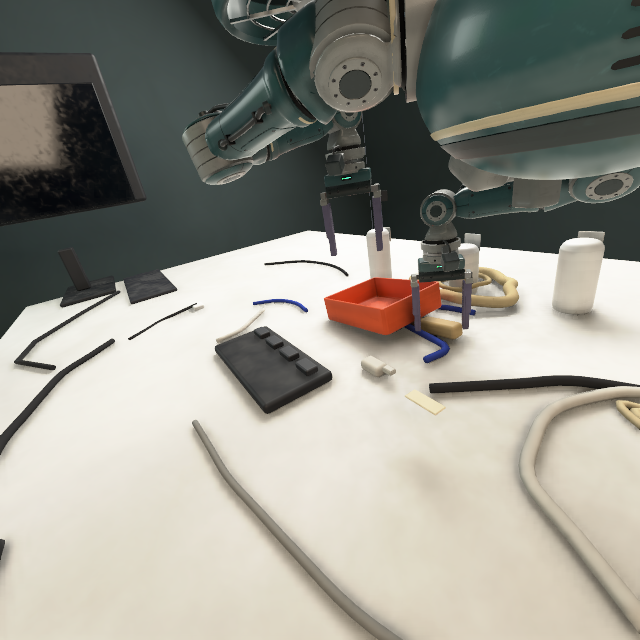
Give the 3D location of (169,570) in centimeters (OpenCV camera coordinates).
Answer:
(-15.7, 26.2, 33.8)

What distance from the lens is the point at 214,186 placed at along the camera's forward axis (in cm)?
262.4

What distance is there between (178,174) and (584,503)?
2840 mm

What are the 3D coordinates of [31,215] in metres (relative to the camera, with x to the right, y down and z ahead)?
(-1.288, -0.466, 1.442)

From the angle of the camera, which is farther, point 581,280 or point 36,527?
point 581,280

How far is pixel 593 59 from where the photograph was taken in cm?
17.9

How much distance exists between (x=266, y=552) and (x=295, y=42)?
49.9 centimetres

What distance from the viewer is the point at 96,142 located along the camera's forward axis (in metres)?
1.494

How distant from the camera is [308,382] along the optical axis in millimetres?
565

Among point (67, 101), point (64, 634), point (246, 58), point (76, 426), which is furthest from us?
point (246, 58)

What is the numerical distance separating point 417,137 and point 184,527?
10.486ft

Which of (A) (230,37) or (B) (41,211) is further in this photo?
(A) (230,37)

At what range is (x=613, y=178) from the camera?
1.346ft

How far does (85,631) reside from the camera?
301 mm

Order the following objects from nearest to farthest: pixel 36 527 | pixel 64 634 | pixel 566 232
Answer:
pixel 64 634
pixel 36 527
pixel 566 232

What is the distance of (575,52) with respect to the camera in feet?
0.592

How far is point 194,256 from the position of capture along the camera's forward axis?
268.6 cm

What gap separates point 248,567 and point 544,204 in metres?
0.520

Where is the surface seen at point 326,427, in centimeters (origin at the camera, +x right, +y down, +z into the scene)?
(1.0, 16.3, 48.9)

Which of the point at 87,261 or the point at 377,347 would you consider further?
the point at 87,261

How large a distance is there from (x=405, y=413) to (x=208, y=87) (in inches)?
112.70

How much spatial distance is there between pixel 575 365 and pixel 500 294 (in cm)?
31.9

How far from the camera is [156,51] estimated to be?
2.200 meters
